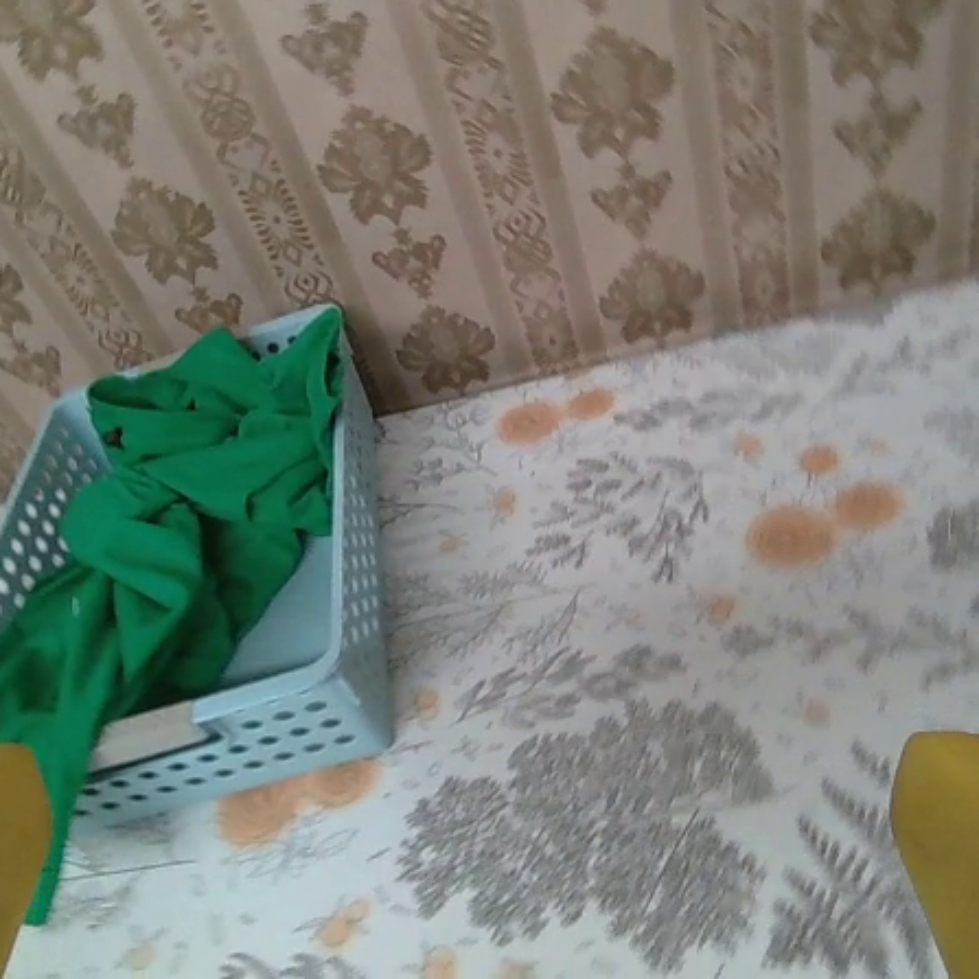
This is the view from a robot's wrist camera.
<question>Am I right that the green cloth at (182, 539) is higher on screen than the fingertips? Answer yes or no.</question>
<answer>Yes.</answer>
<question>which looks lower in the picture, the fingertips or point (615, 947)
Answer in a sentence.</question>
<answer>In the picture, point (615, 947) appears lower than the fingertips.</answer>
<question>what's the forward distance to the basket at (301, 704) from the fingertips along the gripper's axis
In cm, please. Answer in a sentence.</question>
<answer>The gripper's remaining advance to be level with the basket at (301, 704) is 21 centimeters.</answer>
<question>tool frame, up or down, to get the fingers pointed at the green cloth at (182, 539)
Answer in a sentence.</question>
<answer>For pointing at the green cloth at (182, 539), the required vertical shift in the gripper's frame is down.</answer>
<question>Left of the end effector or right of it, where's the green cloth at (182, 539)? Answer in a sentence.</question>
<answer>From the hand's current position, the green cloth at (182, 539) is to the left.</answer>
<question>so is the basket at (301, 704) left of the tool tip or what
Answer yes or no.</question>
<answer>yes</answer>
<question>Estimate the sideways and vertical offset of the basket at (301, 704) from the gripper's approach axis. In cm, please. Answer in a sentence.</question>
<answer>The sideways and vertical offset from the gripper's axis to the basket at (301, 704) is 7 centimeters left and 17 centimeters down.</answer>
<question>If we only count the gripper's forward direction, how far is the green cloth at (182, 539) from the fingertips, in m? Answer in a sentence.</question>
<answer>The axial distance from the jaws to the green cloth at (182, 539) is 0.31 meters.</answer>
